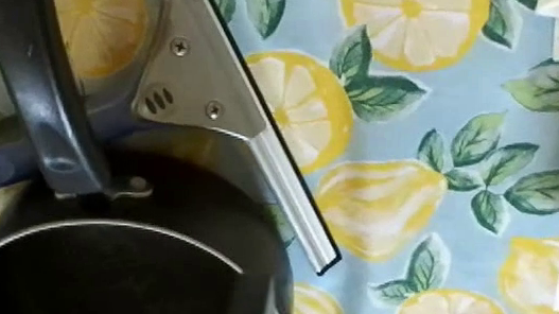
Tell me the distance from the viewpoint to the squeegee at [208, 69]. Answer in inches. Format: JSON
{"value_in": 16.5}
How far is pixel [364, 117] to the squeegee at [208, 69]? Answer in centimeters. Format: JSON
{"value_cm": 8.9}
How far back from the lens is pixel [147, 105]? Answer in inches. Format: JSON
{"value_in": 16.5}
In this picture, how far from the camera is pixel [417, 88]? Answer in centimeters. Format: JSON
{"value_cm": 42.6}
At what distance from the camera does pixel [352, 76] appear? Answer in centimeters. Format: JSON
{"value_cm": 42.3}
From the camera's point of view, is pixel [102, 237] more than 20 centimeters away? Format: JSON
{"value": true}
